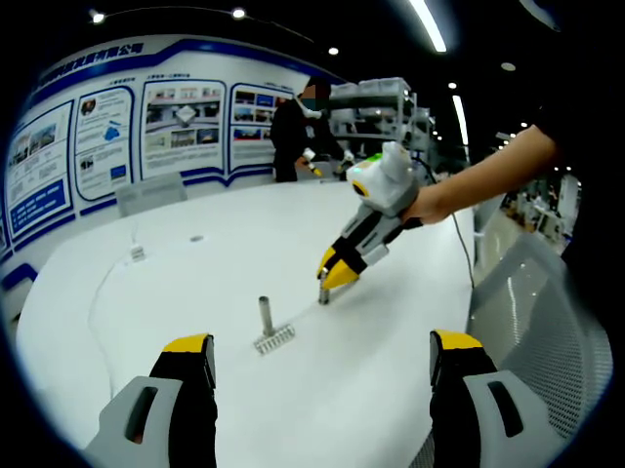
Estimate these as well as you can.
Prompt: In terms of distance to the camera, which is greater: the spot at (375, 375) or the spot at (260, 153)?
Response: spot at (260, 153)

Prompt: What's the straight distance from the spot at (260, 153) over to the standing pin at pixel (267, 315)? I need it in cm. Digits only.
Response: 248.3

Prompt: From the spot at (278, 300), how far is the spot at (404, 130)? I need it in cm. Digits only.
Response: 266.5

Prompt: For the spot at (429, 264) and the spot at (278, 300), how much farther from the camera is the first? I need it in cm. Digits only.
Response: 11.4

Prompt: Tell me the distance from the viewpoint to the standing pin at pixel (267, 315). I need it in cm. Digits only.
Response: 22.0

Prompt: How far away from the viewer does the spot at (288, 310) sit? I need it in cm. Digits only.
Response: 28.2

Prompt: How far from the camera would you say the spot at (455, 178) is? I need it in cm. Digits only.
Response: 22.8

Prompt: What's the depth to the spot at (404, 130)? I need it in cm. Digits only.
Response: 220.2

